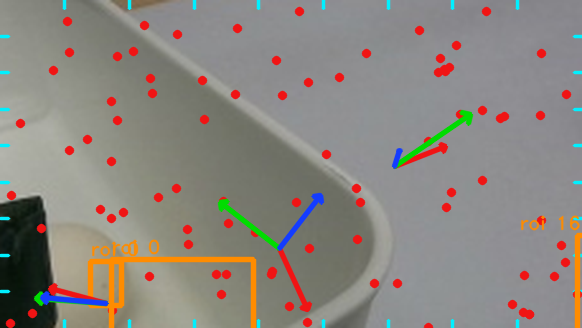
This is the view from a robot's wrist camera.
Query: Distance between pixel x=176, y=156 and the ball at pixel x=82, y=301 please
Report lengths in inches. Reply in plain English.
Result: Roughly 2.2 inches.
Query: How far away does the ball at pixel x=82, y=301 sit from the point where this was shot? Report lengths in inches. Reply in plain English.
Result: About 6.7 inches.
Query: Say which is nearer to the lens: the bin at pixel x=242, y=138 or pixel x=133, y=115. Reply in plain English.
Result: The bin at pixel x=242, y=138, by the look of it.
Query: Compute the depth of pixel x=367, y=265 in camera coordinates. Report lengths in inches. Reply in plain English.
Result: Roughly 3.6 inches.
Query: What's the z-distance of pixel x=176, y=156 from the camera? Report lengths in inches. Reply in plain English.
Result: It's about 6.4 inches away.
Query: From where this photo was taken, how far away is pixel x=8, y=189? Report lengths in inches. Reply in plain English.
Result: Close to 9.7 inches.
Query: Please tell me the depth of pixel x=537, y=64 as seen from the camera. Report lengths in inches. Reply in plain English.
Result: The depth is 14.3 inches.
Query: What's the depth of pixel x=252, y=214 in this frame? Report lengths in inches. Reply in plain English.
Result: Looks like 5.3 inches.
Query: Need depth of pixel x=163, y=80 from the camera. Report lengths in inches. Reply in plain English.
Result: The camera is 6.0 inches from pixel x=163, y=80.
